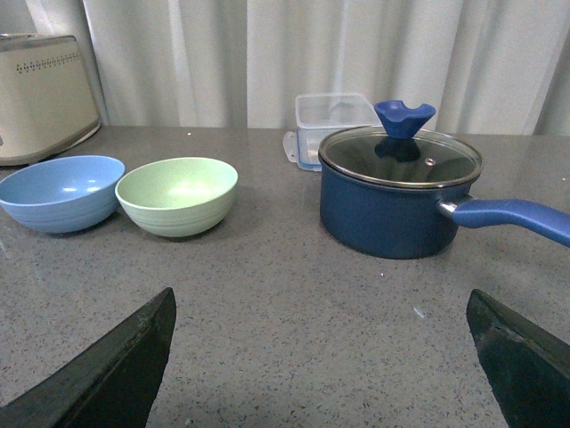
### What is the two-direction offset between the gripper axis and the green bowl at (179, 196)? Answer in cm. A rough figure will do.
left 14 centimetres and down 13 centimetres

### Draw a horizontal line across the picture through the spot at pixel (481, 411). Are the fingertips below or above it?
above

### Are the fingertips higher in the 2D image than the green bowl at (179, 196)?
no

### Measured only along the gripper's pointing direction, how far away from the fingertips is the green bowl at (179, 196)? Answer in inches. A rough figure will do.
~13 inches

